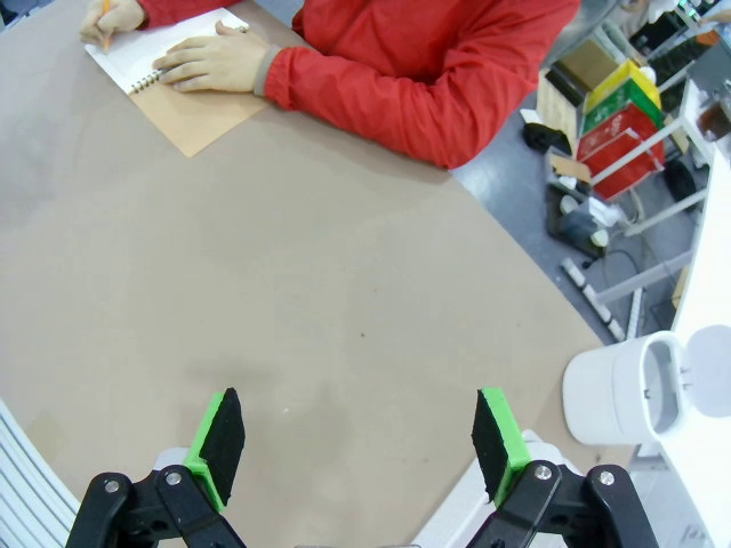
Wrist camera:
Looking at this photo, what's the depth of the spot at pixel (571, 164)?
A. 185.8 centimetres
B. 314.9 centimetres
A
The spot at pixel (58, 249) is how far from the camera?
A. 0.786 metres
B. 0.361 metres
B
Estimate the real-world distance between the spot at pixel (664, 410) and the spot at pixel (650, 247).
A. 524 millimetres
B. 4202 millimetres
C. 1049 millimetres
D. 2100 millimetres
D
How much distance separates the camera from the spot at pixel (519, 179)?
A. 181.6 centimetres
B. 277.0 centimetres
A
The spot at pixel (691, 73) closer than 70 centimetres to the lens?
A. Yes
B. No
B
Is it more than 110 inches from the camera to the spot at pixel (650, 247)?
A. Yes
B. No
B
